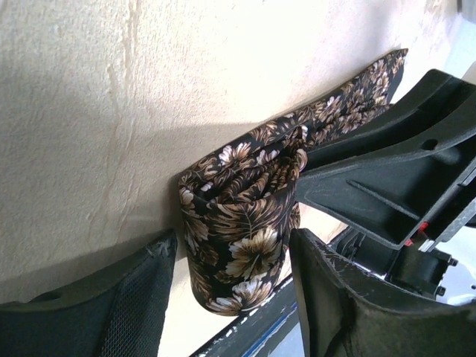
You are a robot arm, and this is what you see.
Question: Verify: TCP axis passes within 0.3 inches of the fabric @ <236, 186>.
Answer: nope

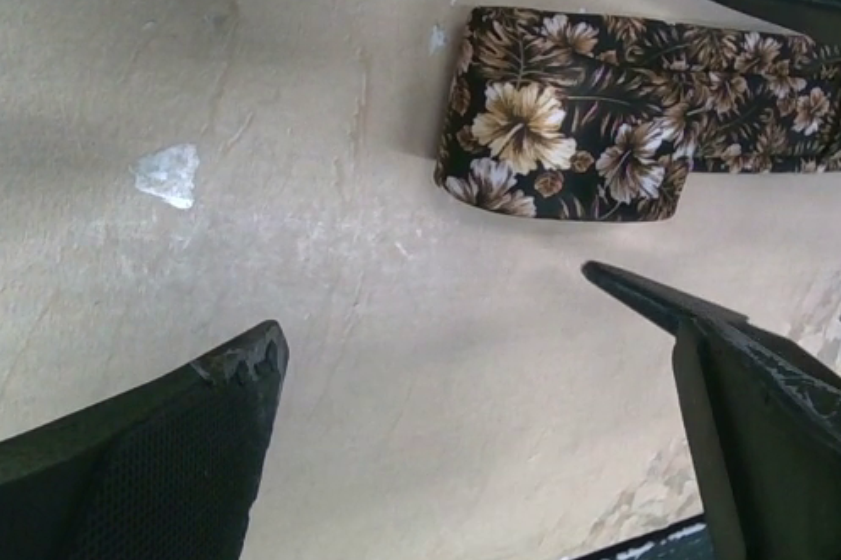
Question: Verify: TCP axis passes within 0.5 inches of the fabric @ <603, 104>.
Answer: nope

